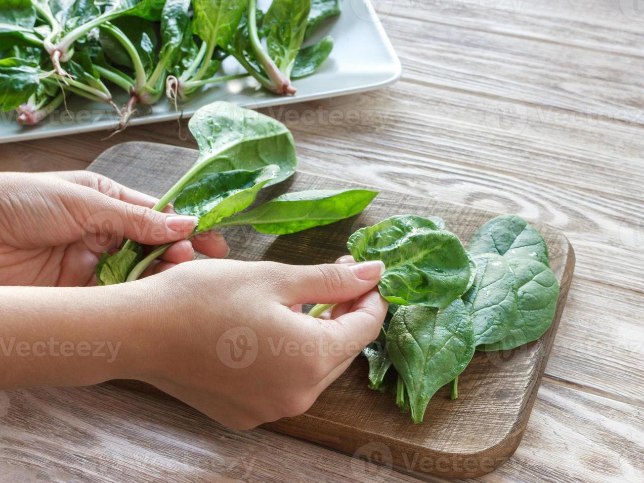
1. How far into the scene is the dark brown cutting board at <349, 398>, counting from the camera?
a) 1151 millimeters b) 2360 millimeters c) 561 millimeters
c
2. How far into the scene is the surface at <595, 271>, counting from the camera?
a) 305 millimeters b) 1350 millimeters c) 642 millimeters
c
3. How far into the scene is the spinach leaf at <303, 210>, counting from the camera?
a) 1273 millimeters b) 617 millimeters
b
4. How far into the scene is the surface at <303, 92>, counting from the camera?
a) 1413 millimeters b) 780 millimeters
b
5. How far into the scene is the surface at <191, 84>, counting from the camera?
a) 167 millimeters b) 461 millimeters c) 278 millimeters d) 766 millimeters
d
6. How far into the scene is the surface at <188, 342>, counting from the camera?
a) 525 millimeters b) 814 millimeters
a
